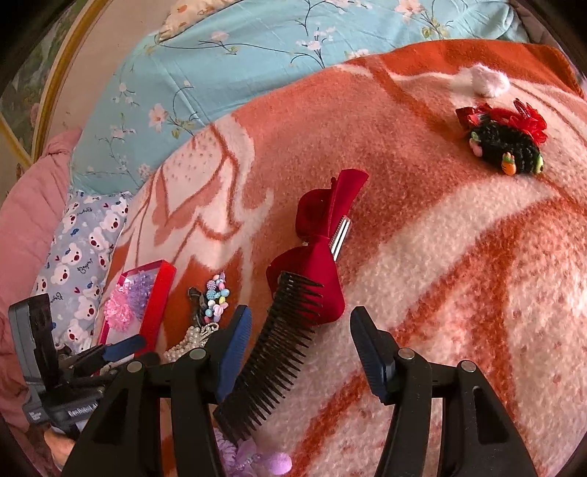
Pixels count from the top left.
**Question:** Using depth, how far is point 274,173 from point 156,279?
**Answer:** Just about 0.219 m.

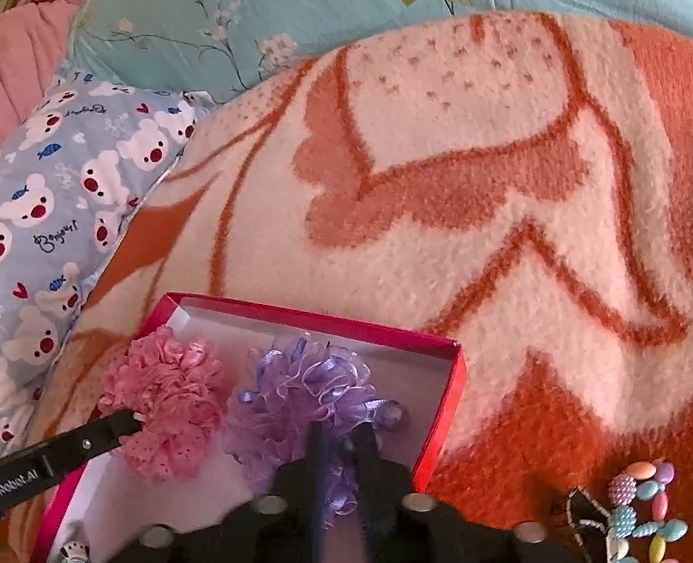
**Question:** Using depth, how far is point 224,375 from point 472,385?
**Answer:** Just about 0.133 m.

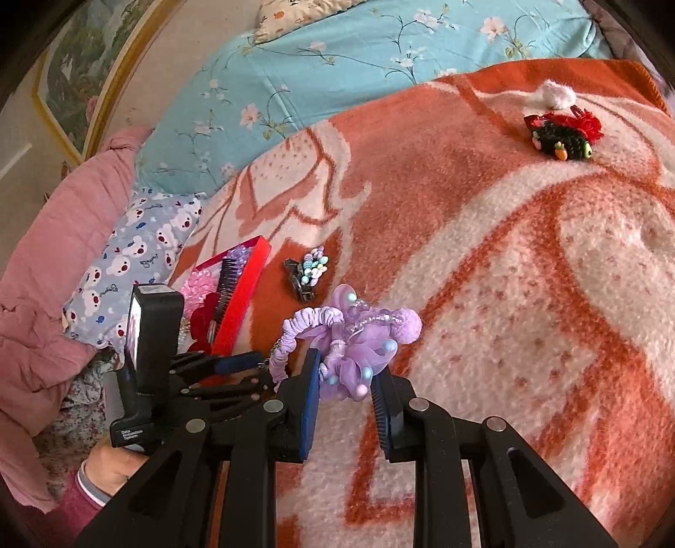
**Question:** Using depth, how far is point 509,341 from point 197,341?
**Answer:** Just about 0.348 m.

